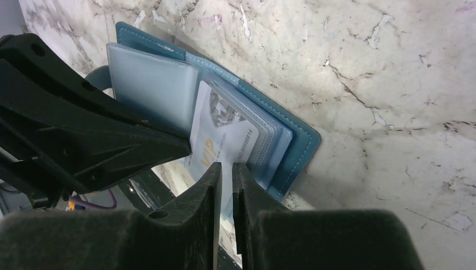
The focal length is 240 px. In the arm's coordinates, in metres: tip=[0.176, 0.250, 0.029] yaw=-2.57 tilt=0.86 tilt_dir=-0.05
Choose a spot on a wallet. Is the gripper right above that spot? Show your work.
Wallet: pixel (175, 106)
Where the gripper would land: (250, 155)
Gap right in the image ≈ -0.056 m
Gap up in the image ≈ 0.025 m
Image right, in the arm's axes = (cos(yaw), sin(yaw)) = (cos(-2.57), sin(-2.57)) = (-0.841, -0.541)
Image up, in the arm's axes = (-sin(yaw), cos(yaw)) = (0.541, -0.841)
Move = gap right × image right + gap up × image up = -0.056 × (-0.841, -0.541) + 0.025 × (0.541, -0.841) = (0.061, 0.009) m
Goal = tip + move = (0.176, 0.250) + (0.061, 0.009) = (0.237, 0.259) m
Distance to move = √(0.061² + 0.009²) = 0.062 m
Lined up (within 0.02 m)? 0.062 ≥ 0.02, so no
